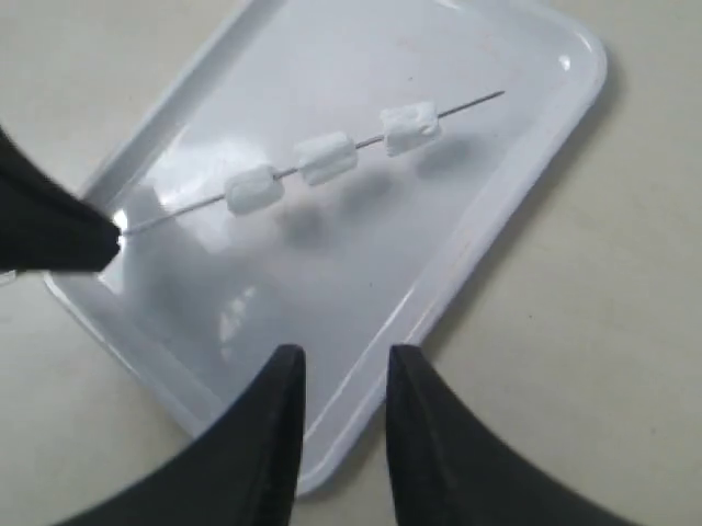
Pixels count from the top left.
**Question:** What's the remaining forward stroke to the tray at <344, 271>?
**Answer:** 132 millimetres

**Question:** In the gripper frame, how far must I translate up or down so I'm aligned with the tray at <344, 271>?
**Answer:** down: 31 millimetres

